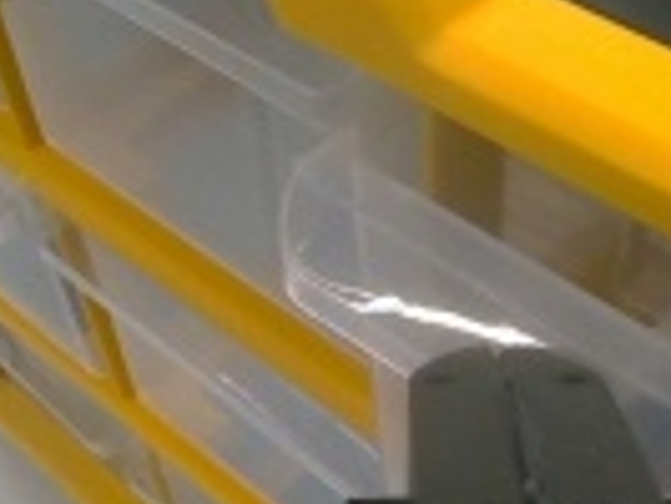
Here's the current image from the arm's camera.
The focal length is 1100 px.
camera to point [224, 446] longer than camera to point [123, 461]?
No
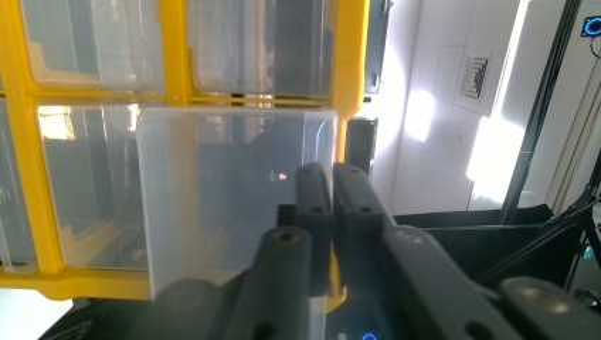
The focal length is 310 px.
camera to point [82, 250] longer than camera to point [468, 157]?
No
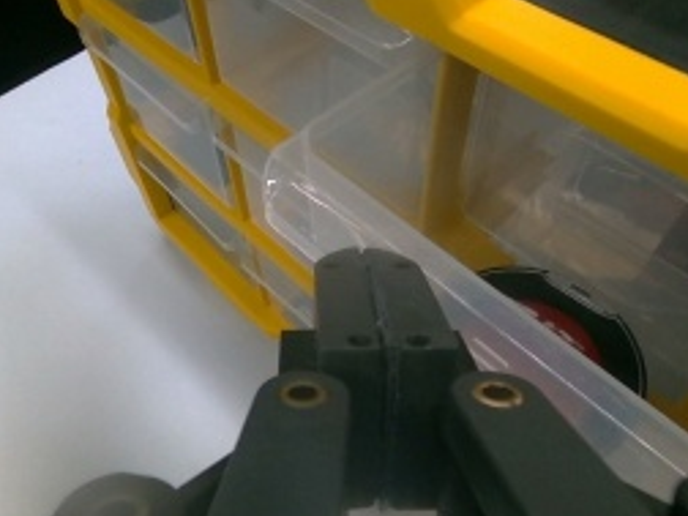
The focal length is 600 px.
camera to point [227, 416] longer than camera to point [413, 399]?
Yes
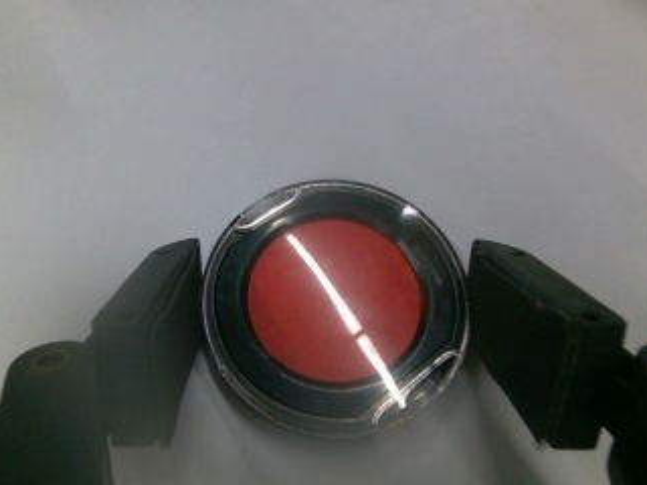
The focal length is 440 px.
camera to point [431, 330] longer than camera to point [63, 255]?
No
